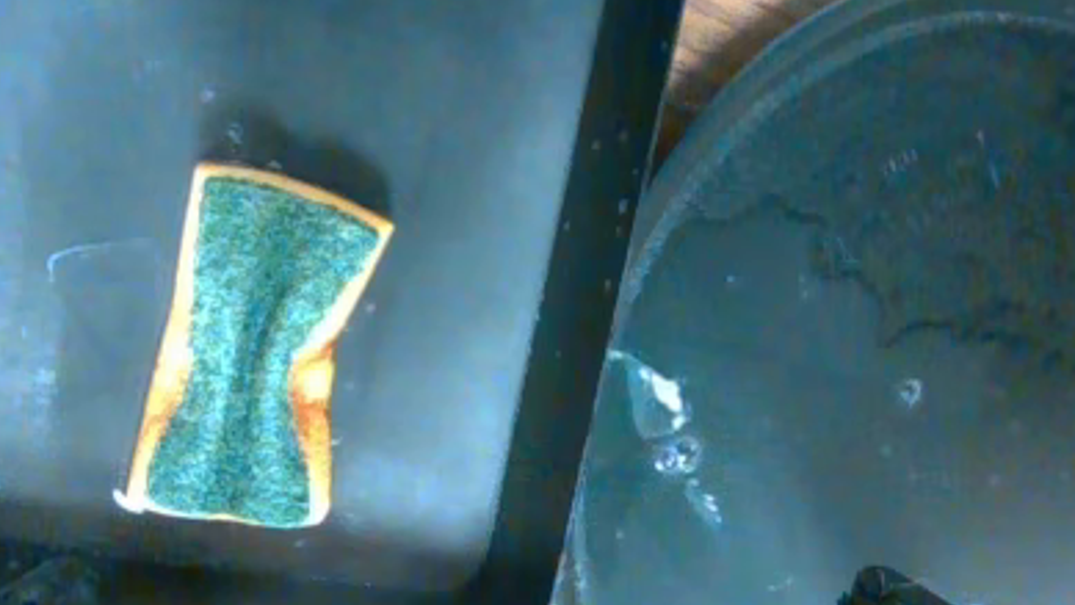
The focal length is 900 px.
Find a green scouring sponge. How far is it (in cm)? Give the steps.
Position in the image: (283, 247)
Endpoints: (219, 518), (295, 181)
Apparent size = √((295 - 219)² + (518 - 181)²) = 345 px
Actual size ≈ 9.1 cm
Depth = focal length · actual size / apparent size = 900 · 9.1 / 345 = 23.7 cm
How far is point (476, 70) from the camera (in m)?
0.273
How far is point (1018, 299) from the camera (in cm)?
32.5
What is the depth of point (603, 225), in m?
0.267
